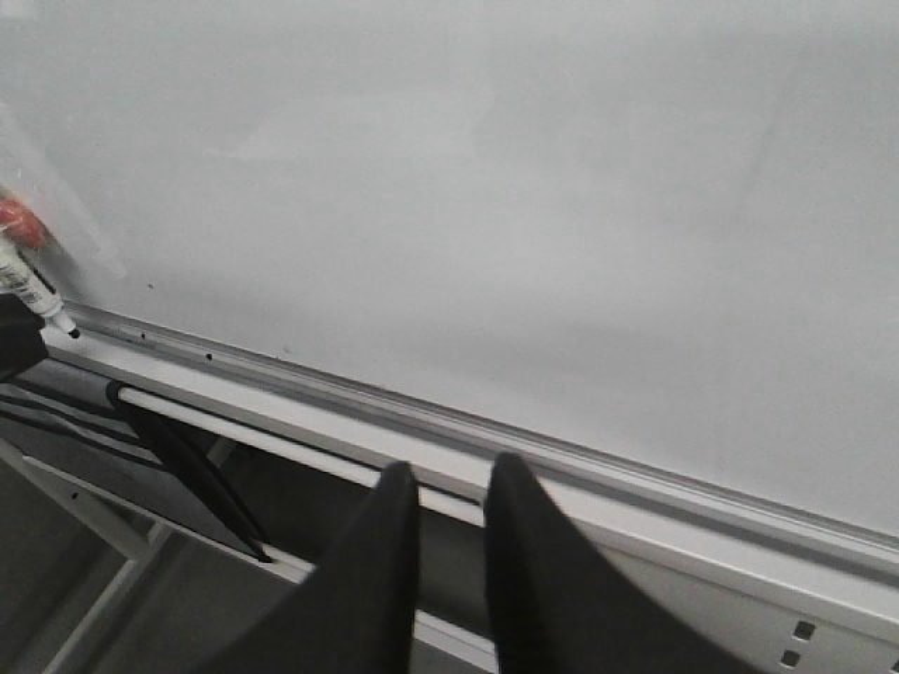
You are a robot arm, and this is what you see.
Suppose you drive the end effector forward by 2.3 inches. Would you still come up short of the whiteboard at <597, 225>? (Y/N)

Y

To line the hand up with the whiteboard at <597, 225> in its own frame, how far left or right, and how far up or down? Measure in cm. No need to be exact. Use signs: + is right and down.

[+4, -3]

